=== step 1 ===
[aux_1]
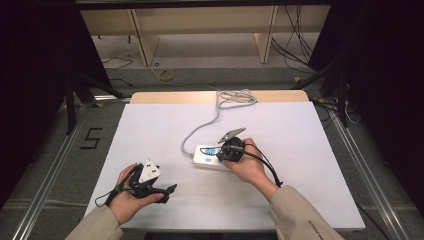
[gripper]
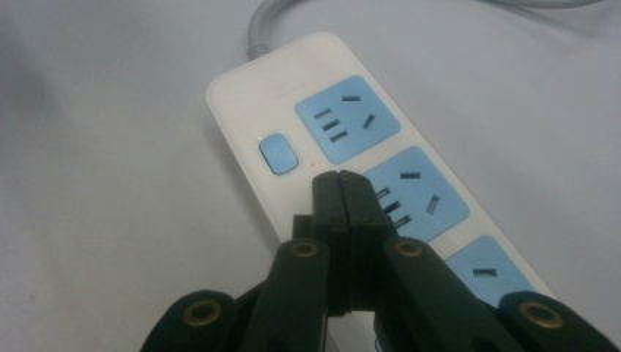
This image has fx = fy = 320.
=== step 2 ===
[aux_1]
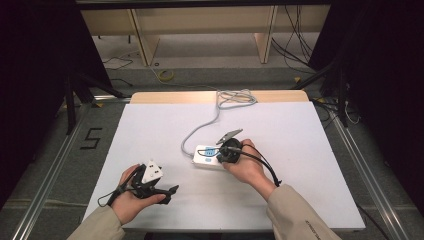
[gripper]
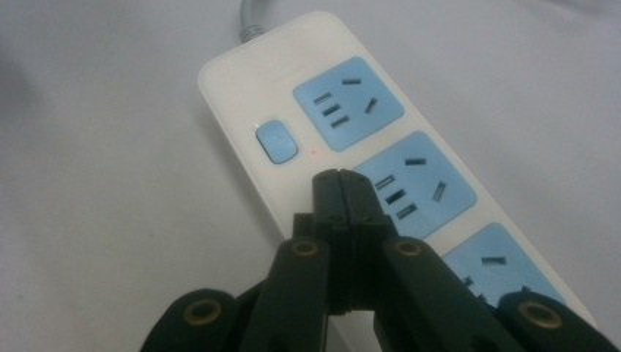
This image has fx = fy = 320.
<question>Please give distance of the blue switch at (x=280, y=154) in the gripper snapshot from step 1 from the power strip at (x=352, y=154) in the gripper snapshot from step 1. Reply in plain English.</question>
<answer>roughly 2.9 cm</answer>
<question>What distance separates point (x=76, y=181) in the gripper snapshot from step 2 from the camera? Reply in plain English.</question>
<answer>Somewhere near 14.8 cm.</answer>
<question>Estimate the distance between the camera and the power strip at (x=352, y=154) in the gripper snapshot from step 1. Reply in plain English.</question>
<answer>12.7 cm.</answer>
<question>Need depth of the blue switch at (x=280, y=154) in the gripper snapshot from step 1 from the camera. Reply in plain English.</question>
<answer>12.8 cm, roughly.</answer>
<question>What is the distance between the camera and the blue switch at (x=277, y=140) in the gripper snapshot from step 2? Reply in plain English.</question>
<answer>Maybe 12.2 cm.</answer>
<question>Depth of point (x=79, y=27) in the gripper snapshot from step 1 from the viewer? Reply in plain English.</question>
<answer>19.8 cm, roughly.</answer>
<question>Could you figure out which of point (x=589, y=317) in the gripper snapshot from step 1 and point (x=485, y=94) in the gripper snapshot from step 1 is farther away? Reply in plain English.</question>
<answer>Probably point (x=485, y=94) in the gripper snapshot from step 1.</answer>
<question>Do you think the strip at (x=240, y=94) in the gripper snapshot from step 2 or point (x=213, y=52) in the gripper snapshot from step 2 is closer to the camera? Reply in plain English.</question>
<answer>The strip at (x=240, y=94) in the gripper snapshot from step 2.</answer>
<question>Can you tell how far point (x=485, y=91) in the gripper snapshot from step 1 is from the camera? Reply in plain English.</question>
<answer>I'd say 17.3 cm.</answer>
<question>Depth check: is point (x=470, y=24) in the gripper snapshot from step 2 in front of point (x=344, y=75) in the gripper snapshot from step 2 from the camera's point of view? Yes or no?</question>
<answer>No</answer>
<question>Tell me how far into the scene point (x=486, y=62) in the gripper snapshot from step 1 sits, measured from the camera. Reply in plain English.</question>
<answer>Looks like 18.0 cm.</answer>
